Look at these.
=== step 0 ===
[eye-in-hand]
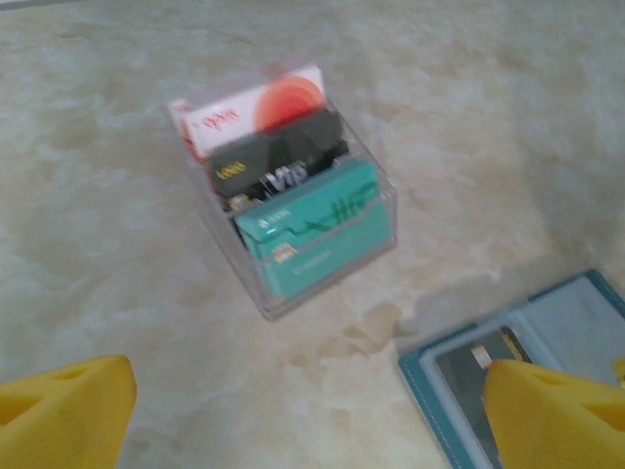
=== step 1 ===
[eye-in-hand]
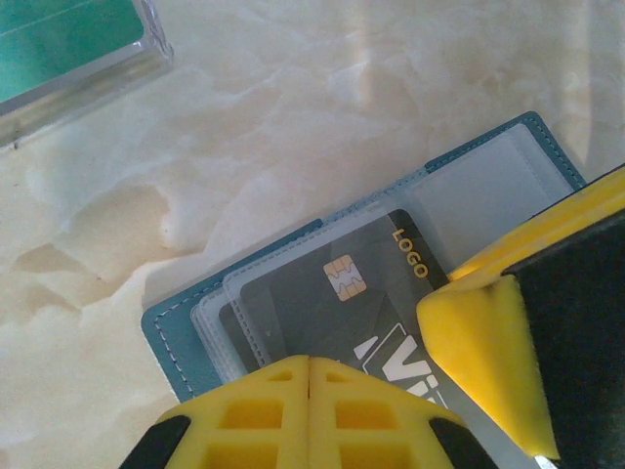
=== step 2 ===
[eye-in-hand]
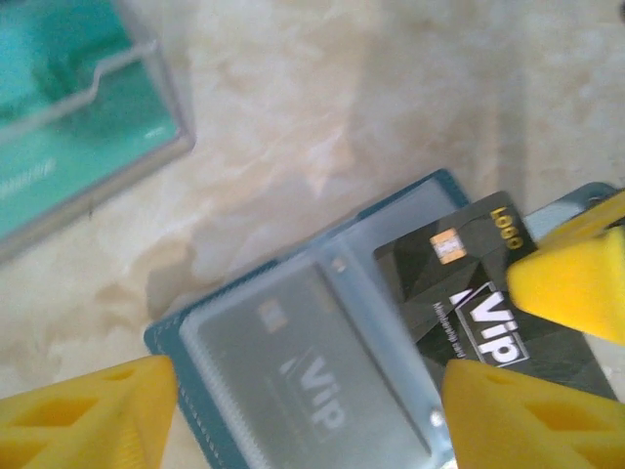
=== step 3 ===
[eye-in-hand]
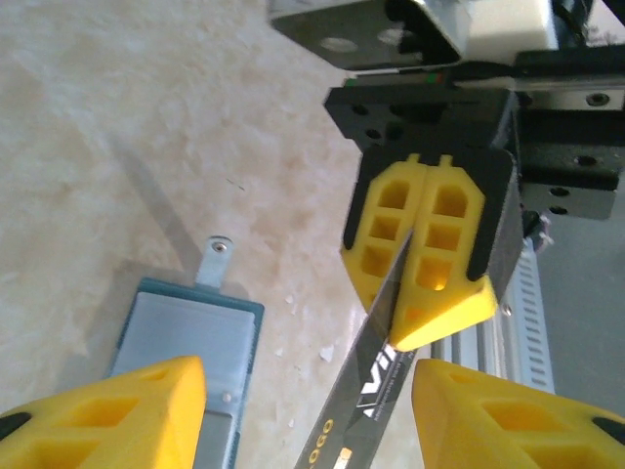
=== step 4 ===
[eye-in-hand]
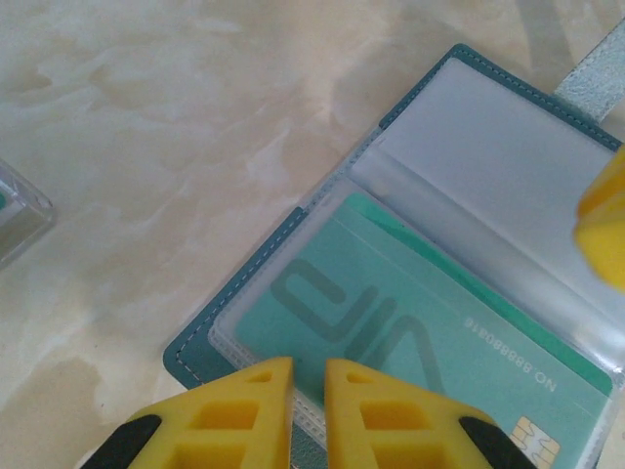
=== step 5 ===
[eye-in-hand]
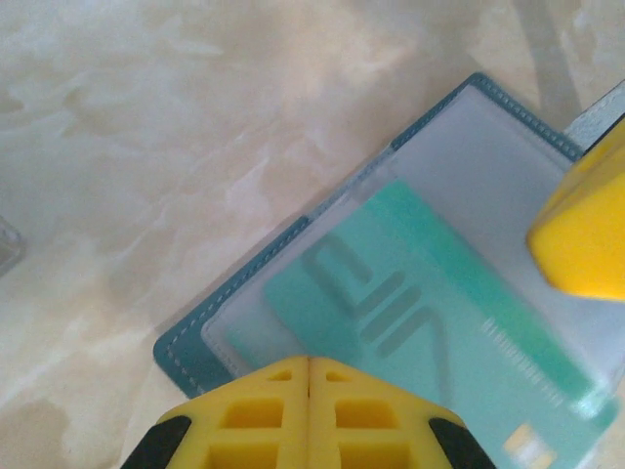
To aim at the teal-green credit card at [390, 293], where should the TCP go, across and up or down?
Right: 0.9 inches, up: 0.3 inches.
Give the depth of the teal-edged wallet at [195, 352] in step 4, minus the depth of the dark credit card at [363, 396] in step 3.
-0.9 inches.
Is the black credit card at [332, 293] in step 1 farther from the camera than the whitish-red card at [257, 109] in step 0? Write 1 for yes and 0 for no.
0
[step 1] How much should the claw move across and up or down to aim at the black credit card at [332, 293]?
Right: 0.2 inches, up: 0.5 inches.
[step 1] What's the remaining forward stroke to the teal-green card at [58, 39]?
1.7 inches.
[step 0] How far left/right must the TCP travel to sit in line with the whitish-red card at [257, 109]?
Left: 1.2 inches.
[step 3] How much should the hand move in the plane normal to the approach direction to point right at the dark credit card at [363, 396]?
Right: 0.7 inches, down: 1.1 inches.
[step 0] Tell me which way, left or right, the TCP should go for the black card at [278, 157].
Left.
